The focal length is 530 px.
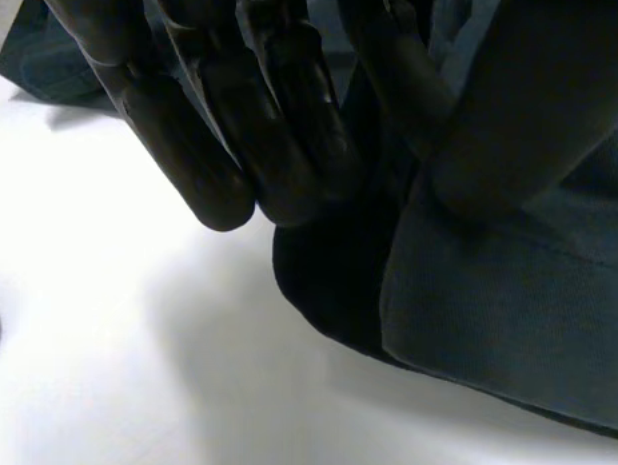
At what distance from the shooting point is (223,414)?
0.559 ft

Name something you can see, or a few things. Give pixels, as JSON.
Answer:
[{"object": "garment", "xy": [550, 307]}]

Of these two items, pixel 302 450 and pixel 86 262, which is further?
pixel 86 262

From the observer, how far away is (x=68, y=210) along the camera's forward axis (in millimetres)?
284

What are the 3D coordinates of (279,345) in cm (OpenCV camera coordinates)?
(-1.0, 3.9, 18.2)

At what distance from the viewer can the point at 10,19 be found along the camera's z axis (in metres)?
0.559

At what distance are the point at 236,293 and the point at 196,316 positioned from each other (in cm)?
1.7

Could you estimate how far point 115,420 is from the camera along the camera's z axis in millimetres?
181

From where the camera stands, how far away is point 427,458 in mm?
143

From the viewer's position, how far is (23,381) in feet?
0.670

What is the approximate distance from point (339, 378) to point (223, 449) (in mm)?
41

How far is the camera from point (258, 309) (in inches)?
7.74

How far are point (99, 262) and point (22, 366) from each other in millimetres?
54

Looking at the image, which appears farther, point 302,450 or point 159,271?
point 159,271

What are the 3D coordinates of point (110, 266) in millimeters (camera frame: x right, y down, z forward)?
(-88, 15, 241)

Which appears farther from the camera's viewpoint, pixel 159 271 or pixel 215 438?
pixel 159 271

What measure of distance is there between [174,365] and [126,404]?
20 mm

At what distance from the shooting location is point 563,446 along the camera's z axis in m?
0.135
